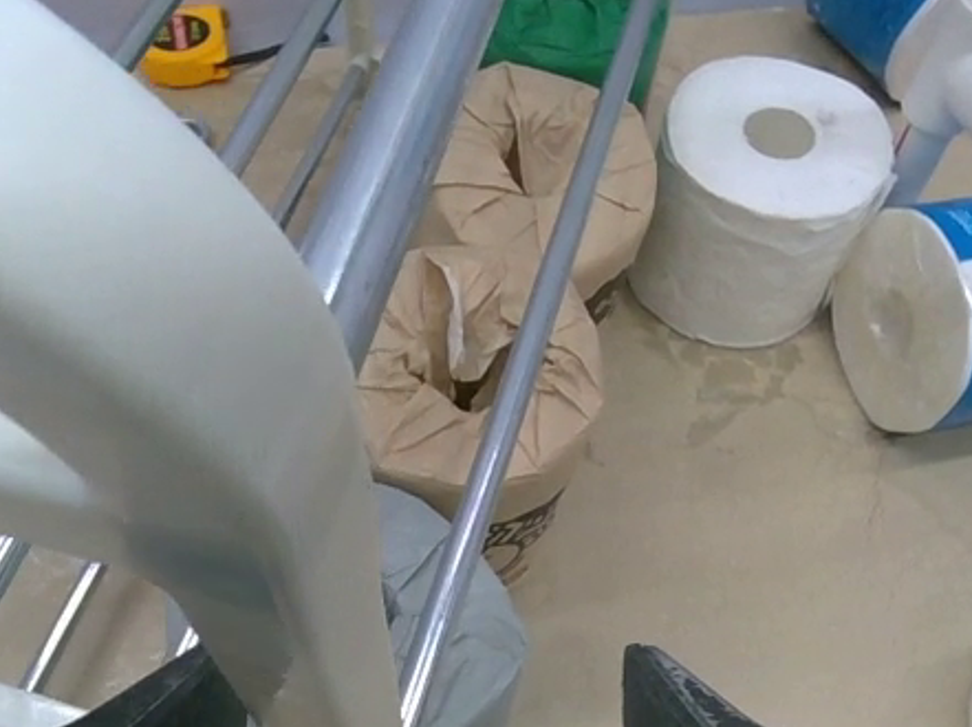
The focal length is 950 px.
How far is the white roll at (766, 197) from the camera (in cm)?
47.3
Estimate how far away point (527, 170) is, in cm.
38.4
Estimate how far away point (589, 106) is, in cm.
39.7
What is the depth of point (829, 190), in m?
0.44
